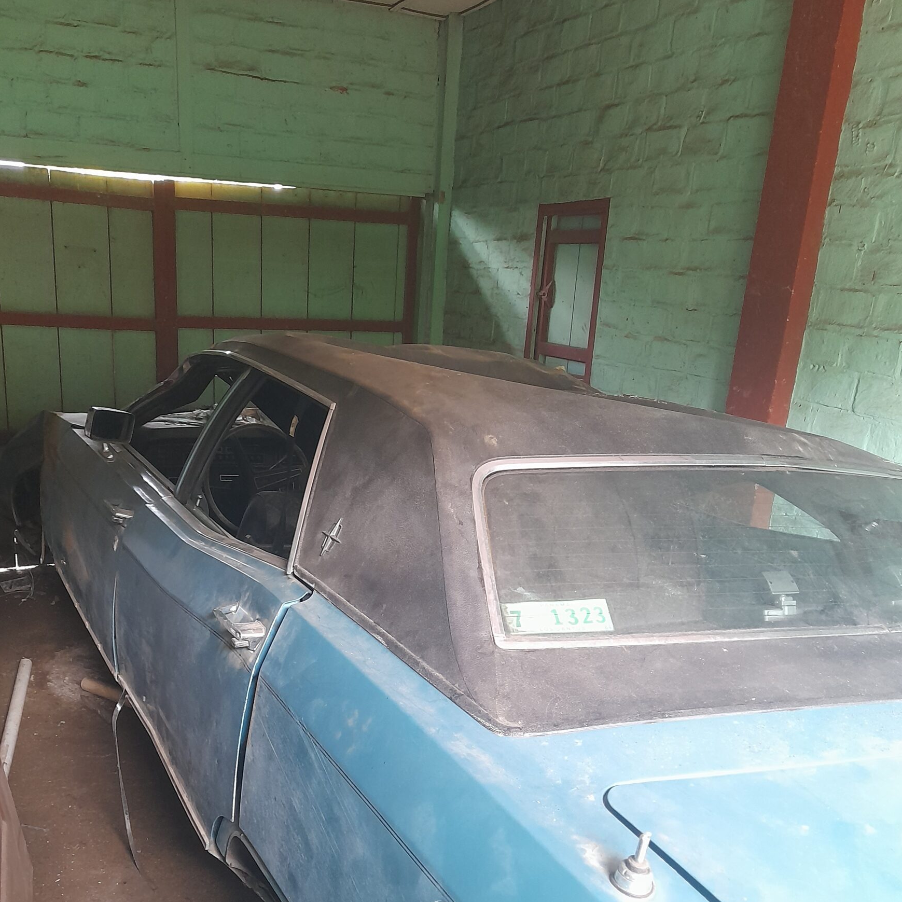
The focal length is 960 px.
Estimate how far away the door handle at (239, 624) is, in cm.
226.3
